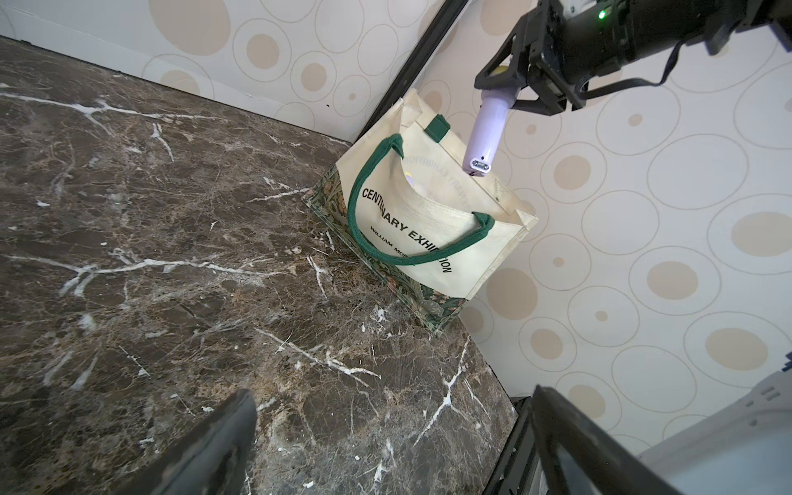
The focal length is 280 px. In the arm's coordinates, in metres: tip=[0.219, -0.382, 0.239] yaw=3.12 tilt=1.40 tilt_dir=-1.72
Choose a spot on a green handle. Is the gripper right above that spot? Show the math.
Green handle: at (361, 179)
Spot straight below the gripper: below the picture
Gap right in the picture ~ 0.008 m
Gap up in the picture ~ 0.287 m
Picture right, in the arm's axes = (cos(yaw), sin(yaw)) = (cos(3.12), sin(3.12)) = (-1.000, 0.022)
Picture up, in the arm's axes = (-sin(yaw), cos(yaw)) = (-0.022, -1.000)
Move = gap right * picture right + gap up * picture up = 0.008 * (-1.000, 0.022) + 0.287 * (-0.022, -1.000) = (-0.014, -0.287) m
New position = tip + move = (0.219, -0.382) + (-0.014, -0.287) = (0.205, -0.669) m
Distance to move = sqrt((-0.014)**2 + (-0.287)**2) = 0.287 m
Lined up (within 0.02 m)? 0.287 >= 0.02, so no
